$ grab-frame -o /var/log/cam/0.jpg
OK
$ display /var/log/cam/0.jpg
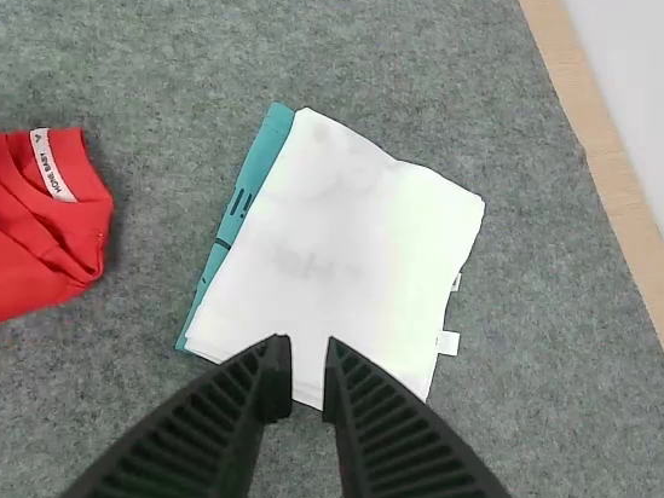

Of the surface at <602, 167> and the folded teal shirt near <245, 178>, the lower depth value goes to the folded teal shirt near <245, 178>.
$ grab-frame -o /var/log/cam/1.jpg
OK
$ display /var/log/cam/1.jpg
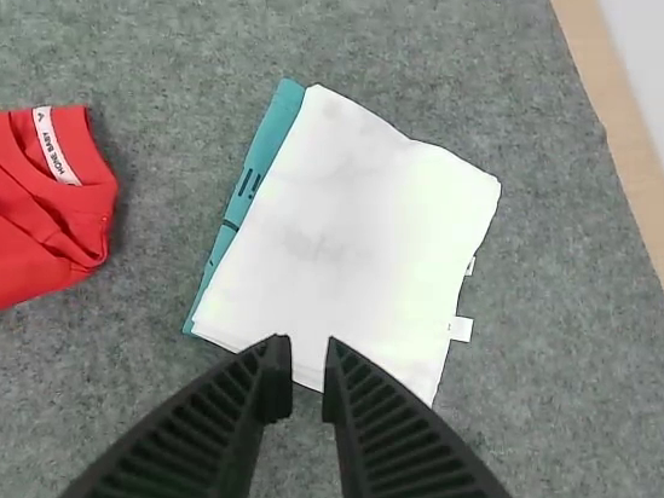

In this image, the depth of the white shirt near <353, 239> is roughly 32.0 centimetres.
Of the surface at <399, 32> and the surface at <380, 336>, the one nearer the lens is the surface at <380, 336>.
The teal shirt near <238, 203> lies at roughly 32.5 centimetres from the camera.
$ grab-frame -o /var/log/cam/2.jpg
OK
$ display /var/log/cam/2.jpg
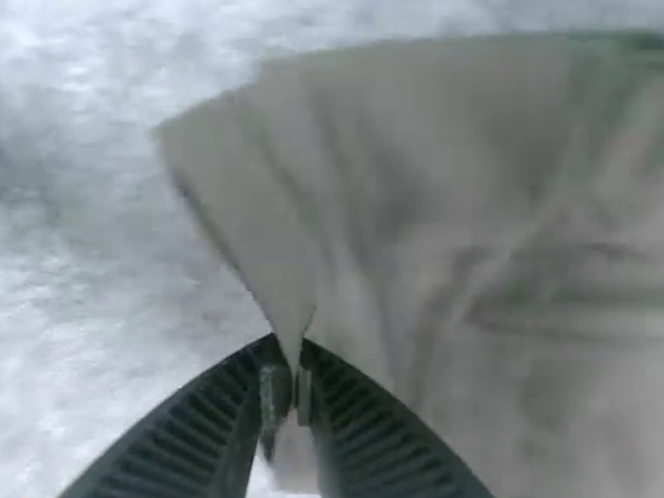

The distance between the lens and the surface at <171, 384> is 17.7 centimetres.
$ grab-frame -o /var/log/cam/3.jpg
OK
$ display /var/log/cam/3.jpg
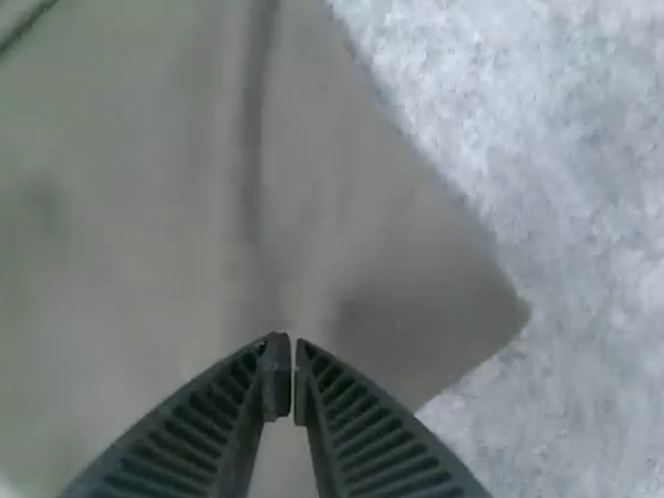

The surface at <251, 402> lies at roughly 10.8 centimetres from the camera.
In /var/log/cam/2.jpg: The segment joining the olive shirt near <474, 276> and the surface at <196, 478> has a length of 9.4 centimetres.
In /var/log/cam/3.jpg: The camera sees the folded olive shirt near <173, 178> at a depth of 16.7 centimetres.
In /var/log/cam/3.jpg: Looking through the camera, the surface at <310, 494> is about 18.9 centimetres away.
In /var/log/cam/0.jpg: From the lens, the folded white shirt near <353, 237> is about 33.3 centimetres away.
